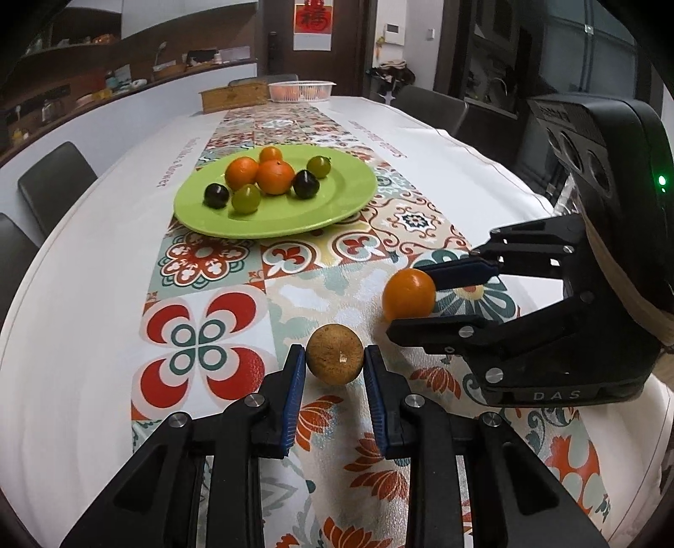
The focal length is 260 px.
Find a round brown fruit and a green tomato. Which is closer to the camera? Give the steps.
Round brown fruit: pixel (333, 347), depth ~ 11.1 cm
Green tomato: pixel (247, 198), depth ~ 21.6 cm
Comparison: 11.1 < 21.6
Answer: round brown fruit
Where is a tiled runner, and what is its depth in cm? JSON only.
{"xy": [228, 307], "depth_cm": 16.4}
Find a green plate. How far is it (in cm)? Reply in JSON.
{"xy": [349, 185], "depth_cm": 25.8}
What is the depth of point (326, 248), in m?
0.21
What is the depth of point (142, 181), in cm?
31.8
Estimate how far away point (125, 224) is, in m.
0.23
